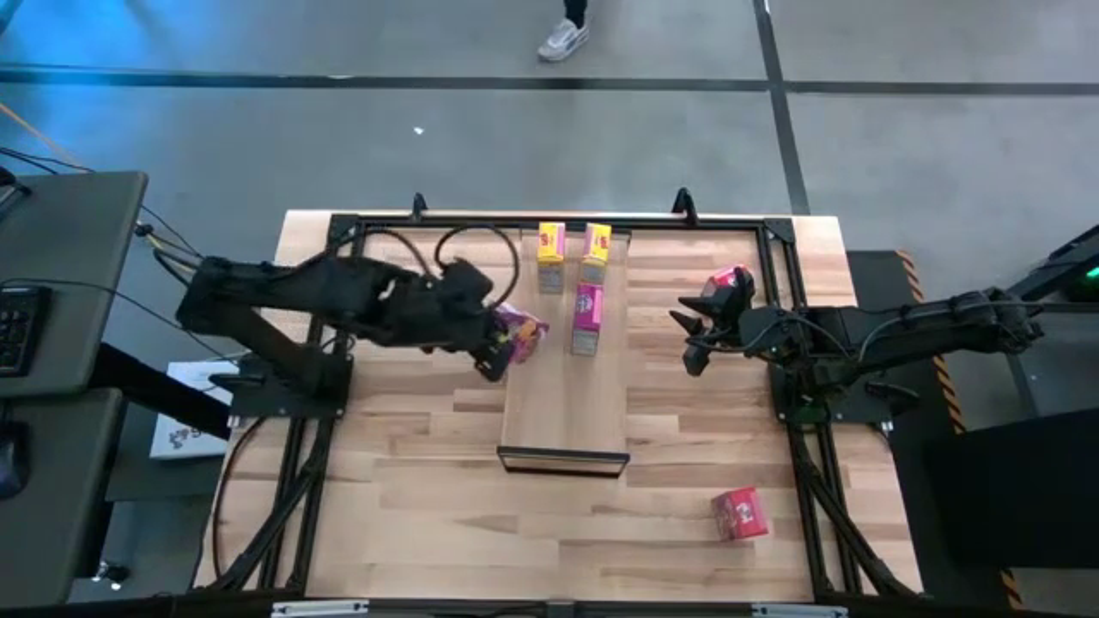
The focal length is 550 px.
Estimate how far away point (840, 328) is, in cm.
74.3
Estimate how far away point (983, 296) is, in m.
0.721
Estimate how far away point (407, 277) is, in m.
0.592
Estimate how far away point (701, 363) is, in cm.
82.0
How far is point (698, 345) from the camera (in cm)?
81.5
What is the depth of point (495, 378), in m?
0.664
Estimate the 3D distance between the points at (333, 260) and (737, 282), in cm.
59.3
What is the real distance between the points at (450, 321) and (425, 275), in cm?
19.6
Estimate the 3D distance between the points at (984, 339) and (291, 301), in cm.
88.3
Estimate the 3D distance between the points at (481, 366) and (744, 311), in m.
0.400
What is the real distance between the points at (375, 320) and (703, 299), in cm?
52.2
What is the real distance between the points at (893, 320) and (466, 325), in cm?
57.7
